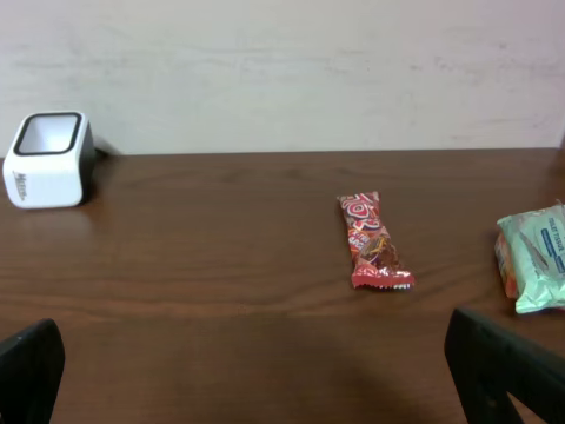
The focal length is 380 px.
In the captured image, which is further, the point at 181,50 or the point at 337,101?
the point at 337,101

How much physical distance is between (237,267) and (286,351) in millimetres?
106

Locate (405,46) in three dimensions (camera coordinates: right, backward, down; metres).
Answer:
(0.173, -0.557, -0.235)

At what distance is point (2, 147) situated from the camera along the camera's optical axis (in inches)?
21.71

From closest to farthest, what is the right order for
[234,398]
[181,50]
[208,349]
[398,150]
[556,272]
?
[234,398] < [208,349] < [556,272] < [181,50] < [398,150]

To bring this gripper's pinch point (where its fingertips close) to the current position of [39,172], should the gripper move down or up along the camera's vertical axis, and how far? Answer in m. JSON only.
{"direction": "up", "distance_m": 0.080}

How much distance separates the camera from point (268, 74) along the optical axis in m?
0.549

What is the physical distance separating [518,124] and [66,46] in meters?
0.695

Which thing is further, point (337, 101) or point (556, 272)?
point (337, 101)

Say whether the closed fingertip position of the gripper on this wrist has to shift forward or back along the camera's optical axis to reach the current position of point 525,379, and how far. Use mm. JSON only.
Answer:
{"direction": "back", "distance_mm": 21}

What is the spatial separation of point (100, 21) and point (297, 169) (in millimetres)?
334

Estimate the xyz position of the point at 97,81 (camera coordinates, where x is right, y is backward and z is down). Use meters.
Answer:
(-0.266, -0.521, -0.186)

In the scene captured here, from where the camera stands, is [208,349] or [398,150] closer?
[208,349]

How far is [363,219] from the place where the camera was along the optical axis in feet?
1.352

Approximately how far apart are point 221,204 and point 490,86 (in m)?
0.451

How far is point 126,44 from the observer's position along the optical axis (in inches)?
19.74

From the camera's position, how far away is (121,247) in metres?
0.386

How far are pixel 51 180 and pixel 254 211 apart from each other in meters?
0.241

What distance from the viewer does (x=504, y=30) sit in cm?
56.7

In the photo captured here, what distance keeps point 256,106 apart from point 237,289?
32.1 cm

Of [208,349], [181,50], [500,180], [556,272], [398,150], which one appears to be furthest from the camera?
[398,150]

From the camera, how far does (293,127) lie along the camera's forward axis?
1.956ft

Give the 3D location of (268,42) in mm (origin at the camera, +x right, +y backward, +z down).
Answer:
(-20, -527, -234)

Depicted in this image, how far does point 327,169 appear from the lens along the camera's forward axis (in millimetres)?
567

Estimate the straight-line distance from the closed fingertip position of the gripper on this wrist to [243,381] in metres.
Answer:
0.192

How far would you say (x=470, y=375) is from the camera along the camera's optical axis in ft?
0.297

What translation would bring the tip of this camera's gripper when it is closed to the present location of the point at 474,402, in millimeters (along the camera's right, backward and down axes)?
(52, 5, 8)
